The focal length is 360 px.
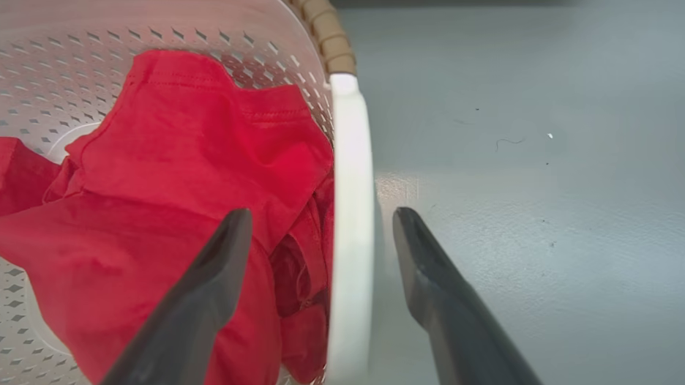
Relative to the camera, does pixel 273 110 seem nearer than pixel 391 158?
Yes

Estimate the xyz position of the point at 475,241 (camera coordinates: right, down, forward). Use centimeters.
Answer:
(8.1, 3.0, 22.1)

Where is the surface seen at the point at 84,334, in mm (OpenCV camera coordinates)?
(-100, 55, 134)

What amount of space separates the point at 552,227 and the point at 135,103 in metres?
0.237

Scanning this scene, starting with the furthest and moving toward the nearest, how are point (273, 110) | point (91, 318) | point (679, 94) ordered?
point (679, 94), point (273, 110), point (91, 318)

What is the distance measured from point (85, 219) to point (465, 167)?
207 mm

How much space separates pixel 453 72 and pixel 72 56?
23.4cm

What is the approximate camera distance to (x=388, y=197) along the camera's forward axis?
23.7 cm

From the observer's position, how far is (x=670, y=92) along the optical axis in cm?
21.9

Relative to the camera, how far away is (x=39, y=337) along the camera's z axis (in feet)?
0.748

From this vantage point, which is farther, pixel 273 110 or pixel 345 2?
pixel 345 2

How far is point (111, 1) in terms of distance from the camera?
175 mm

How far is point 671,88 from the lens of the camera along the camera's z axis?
0.719ft

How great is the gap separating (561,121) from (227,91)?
0.198 m

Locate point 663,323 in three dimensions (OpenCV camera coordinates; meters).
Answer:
(0.177, 0.072, 0.194)

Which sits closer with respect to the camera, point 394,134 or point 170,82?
point 170,82

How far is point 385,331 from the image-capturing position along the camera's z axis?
0.727 feet

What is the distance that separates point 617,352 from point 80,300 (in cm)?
26.7

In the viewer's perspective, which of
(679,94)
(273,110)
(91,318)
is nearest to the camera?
(91,318)

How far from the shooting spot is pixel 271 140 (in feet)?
0.584

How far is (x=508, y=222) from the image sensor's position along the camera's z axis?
220 mm

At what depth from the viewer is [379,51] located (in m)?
0.257

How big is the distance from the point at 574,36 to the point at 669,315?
17.6cm
